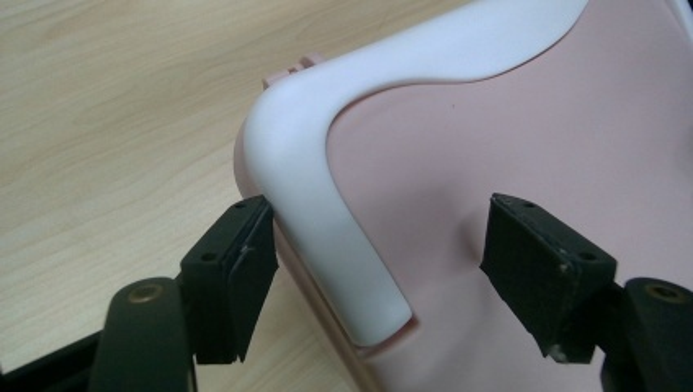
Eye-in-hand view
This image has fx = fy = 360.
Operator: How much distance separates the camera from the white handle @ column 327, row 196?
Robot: 0.106 m.
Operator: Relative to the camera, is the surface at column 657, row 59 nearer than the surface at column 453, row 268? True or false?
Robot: False.
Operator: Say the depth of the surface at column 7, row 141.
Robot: 0.214 m.
